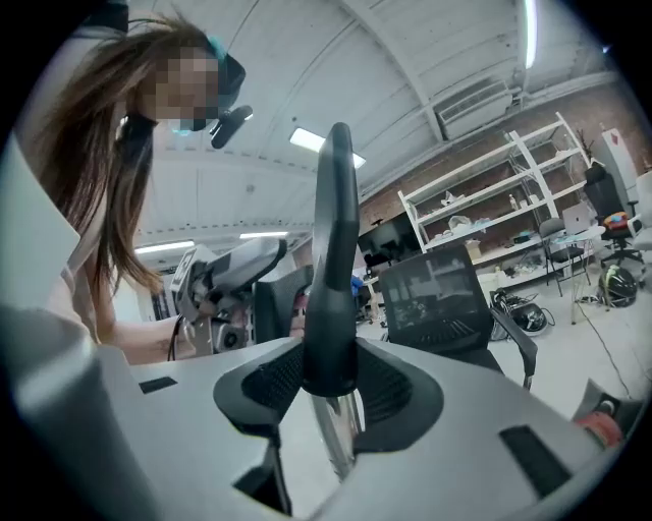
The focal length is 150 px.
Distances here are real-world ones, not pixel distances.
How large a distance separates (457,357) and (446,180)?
8.371 ft

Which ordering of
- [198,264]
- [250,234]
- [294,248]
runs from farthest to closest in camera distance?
[294,248]
[250,234]
[198,264]

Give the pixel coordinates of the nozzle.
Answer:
(333, 235)

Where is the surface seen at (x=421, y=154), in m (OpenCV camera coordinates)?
(1.815, -2.217, 2.442)

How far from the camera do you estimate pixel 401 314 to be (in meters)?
0.747

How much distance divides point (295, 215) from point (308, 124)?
2636 mm

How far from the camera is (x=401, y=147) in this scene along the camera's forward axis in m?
2.464

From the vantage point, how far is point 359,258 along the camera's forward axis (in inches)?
159.50

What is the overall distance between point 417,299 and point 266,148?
2.517m

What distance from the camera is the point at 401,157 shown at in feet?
9.134

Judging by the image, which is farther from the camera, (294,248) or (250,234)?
(294,248)

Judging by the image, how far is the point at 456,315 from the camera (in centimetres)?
59.0

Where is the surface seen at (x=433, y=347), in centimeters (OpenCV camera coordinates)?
(51.9, 41.8, 64.0)

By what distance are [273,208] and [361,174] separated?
2.155 meters

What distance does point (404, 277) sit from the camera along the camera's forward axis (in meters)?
0.802

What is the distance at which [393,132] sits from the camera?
2.074 metres

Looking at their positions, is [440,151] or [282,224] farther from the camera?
[282,224]

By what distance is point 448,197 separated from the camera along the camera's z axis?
80.62 inches
